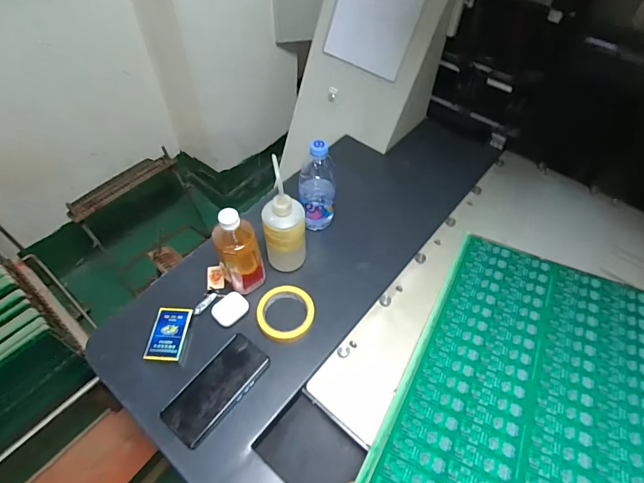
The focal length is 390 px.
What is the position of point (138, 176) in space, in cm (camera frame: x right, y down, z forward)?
(-69.1, -24.5, 145.1)

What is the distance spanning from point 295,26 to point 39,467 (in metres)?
1.557

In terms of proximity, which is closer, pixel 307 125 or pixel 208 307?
pixel 208 307

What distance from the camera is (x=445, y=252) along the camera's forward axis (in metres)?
0.754

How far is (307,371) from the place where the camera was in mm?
646

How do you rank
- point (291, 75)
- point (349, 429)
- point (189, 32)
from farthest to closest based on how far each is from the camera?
point (291, 75)
point (189, 32)
point (349, 429)

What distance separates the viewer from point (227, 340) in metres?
0.643

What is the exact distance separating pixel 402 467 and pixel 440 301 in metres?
0.287

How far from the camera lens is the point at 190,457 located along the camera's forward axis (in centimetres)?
54.3

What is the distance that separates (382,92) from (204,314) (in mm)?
656

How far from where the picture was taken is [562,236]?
0.793m

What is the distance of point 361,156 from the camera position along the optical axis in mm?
950

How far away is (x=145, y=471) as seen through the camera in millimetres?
1103

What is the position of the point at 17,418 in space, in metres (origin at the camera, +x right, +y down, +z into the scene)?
(-0.592, 0.344, 0.751)

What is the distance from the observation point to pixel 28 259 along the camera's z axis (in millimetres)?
840

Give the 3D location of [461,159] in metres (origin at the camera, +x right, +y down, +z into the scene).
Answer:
(0.331, -0.194, 0.917)

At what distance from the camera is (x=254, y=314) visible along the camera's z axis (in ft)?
2.213

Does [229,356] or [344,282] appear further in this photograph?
[344,282]

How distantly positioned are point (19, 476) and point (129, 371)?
435mm

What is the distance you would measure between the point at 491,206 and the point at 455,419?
1.569 ft

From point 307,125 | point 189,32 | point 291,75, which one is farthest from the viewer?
point 291,75

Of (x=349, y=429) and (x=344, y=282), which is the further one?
(x=344, y=282)

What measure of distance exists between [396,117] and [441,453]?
722 mm
